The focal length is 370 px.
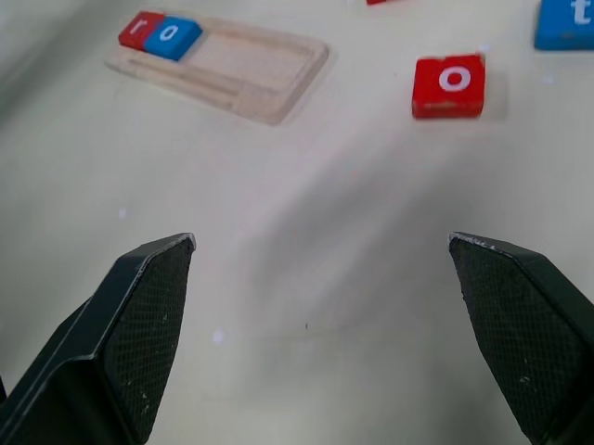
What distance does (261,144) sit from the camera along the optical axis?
0.187m

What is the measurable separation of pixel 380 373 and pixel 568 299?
0.226 feet

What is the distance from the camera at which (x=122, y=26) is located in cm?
28.8

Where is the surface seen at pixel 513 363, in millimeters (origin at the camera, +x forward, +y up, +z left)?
(73, -29, -45)

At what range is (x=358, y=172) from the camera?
0.528 ft

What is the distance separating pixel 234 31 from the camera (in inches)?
9.22

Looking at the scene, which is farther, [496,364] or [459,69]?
[459,69]

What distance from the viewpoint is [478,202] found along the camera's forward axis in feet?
0.443

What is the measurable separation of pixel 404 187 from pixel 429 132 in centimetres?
2.8

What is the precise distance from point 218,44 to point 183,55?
2.6 centimetres

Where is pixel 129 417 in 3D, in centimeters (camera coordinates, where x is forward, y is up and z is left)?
(6.2, -3.4, 2.8)

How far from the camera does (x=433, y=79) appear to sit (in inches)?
6.33

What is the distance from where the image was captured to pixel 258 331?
146 mm

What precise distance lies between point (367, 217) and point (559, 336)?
3.64 inches

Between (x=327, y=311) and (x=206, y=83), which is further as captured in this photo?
(x=206, y=83)

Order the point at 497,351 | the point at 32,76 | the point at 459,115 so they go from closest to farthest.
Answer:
the point at 497,351, the point at 459,115, the point at 32,76

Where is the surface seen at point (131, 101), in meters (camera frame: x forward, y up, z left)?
(0.242, 0.080, 0.107)

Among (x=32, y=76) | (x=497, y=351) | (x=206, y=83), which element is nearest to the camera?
(x=497, y=351)

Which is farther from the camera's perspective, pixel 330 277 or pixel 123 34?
pixel 123 34

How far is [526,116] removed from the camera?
14.4cm

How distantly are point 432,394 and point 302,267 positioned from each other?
0.068m

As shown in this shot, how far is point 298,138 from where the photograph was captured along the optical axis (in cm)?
18.1

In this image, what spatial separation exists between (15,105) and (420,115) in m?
0.315
